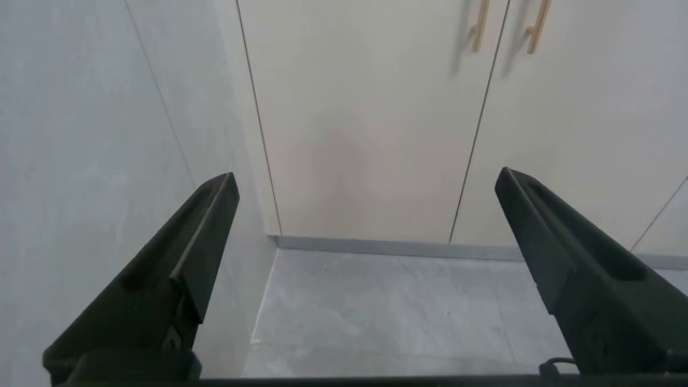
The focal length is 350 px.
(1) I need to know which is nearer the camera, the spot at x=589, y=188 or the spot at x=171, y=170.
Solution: The spot at x=171, y=170
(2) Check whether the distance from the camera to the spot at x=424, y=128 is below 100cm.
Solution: Yes
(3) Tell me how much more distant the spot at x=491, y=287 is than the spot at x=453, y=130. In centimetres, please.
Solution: ~21.4cm
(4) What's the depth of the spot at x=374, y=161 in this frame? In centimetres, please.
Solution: ~68.8cm
